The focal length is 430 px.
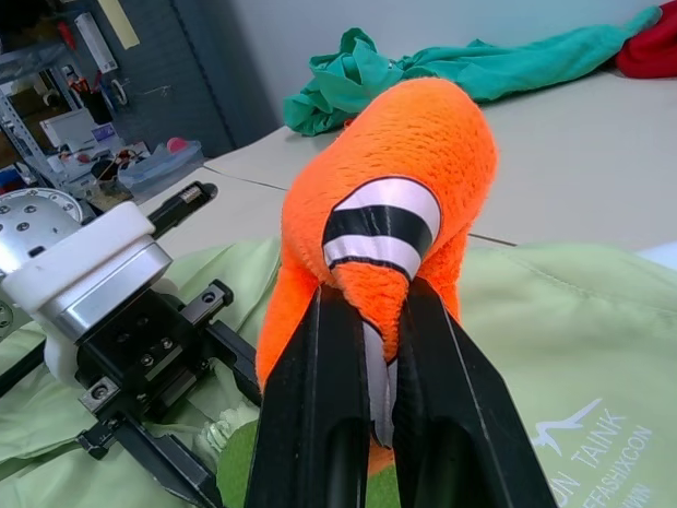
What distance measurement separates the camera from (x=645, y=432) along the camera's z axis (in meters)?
0.15

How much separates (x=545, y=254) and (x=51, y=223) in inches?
9.68

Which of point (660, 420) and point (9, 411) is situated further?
point (9, 411)

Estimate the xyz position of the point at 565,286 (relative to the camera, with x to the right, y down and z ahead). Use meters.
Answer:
(0.107, 0.015, 0.205)

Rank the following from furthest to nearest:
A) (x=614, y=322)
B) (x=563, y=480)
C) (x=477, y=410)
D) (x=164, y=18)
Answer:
1. (x=164, y=18)
2. (x=614, y=322)
3. (x=563, y=480)
4. (x=477, y=410)

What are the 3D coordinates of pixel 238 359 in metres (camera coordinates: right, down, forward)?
(-0.044, 0.047, 0.190)

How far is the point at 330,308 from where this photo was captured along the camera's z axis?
0.07 m

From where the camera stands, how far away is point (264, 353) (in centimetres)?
10.0

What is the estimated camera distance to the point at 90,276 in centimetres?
15.0

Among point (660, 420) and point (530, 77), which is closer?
point (660, 420)

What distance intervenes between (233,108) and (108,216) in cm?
89.4

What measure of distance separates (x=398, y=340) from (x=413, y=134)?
0.04 metres

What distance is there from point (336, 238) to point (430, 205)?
0.02m

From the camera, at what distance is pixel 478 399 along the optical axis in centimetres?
6.2

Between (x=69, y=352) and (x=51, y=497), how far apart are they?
0.07 m

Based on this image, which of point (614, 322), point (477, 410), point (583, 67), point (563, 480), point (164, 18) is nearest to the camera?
point (477, 410)

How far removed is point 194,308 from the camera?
199 millimetres

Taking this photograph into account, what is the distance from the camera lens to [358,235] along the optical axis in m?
0.07

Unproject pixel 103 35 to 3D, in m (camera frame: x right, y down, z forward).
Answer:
(-0.639, -0.594, 1.144)

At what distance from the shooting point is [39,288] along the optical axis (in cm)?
14.0

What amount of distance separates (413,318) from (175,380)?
160 millimetres

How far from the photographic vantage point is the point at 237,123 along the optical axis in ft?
3.27
